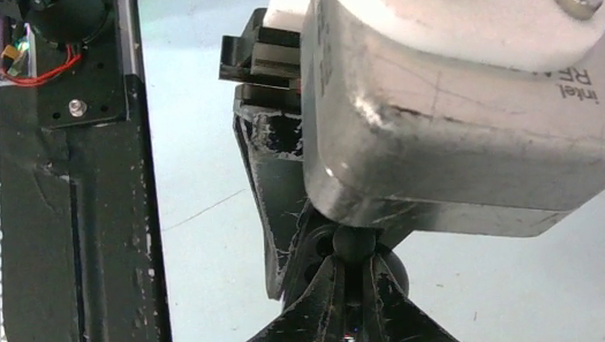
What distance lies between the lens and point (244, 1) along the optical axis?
47.3 centimetres

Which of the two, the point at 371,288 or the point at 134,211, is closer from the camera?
the point at 371,288

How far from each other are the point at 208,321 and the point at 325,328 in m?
0.33

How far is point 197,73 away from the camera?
457 mm

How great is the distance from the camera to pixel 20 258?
1.369 feet

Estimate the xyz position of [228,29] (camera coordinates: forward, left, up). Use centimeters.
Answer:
(46.6, 6.4, 12.6)

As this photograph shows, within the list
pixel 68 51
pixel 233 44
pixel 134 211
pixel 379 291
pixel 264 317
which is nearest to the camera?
pixel 379 291

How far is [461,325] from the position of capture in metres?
0.38

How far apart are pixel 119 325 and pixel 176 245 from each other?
75 mm

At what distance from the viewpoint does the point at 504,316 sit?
0.38 meters

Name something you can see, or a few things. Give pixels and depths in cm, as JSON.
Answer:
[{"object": "small black earbud", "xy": [353, 245], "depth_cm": 13.9}, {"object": "black base rail", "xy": [99, 220], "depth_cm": 42.3}]

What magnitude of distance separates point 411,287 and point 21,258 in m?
0.32

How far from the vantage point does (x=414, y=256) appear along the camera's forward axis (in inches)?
15.69

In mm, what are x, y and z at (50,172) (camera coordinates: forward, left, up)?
(435, 207, -2)

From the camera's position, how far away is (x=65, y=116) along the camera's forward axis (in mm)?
442

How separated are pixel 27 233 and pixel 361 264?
14.72 inches

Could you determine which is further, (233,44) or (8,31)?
(8,31)

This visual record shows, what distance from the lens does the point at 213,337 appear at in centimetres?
39.3
